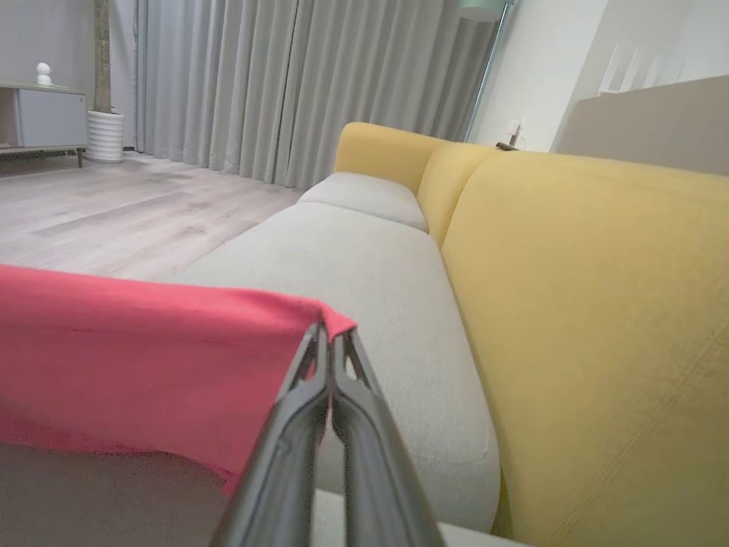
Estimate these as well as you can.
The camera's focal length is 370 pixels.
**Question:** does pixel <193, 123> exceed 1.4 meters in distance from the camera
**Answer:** Yes

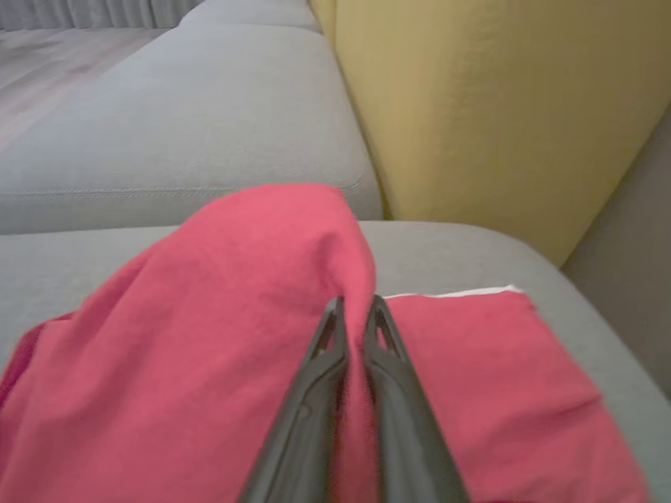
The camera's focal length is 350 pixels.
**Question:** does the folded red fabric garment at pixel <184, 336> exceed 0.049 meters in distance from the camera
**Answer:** Yes

